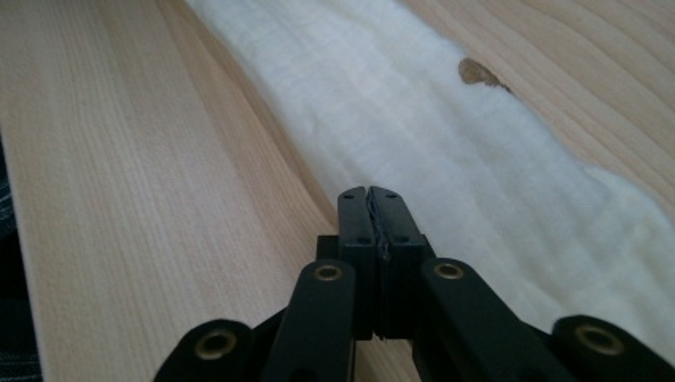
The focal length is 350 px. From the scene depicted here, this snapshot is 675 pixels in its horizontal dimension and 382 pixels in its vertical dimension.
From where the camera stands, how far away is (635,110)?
0.128m

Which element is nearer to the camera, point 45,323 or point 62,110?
point 45,323

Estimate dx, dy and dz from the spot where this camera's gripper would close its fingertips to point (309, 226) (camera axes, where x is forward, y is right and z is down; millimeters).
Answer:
(8, -18, 4)

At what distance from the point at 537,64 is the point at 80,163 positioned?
189 mm

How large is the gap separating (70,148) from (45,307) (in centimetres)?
6.3

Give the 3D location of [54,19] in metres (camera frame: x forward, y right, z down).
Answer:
(0.171, -0.140, -0.086)

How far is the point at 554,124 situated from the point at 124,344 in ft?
0.551

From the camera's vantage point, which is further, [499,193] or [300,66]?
[300,66]

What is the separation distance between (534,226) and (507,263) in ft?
0.042

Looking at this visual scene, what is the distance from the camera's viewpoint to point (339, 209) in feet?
0.299

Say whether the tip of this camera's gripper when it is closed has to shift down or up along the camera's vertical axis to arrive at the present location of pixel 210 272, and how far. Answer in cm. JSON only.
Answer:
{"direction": "down", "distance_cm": 1.9}

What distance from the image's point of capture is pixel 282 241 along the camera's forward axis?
0.119 meters

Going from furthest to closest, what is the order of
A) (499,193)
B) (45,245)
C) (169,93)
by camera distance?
1. (169,93)
2. (45,245)
3. (499,193)

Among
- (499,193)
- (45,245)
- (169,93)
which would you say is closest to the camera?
(499,193)

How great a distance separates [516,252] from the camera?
0.310 ft

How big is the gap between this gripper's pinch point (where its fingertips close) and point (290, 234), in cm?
2.7

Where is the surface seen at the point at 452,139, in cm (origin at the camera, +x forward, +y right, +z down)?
(11.1, 3.8, -1.7)

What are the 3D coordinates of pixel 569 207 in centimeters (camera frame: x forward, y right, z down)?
(11.1, 7.5, 0.5)

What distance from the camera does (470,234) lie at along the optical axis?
97mm

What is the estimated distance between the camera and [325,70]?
134 millimetres

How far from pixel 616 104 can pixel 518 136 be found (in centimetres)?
5.8

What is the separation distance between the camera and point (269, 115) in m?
0.139

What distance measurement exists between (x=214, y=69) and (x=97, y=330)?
0.109 metres

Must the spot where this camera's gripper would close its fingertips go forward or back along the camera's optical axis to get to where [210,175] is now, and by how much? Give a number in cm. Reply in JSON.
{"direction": "forward", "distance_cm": 1.9}

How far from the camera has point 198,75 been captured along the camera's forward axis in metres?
0.150

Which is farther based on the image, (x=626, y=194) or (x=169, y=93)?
(x=169, y=93)

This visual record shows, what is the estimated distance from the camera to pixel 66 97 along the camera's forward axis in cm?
15.1
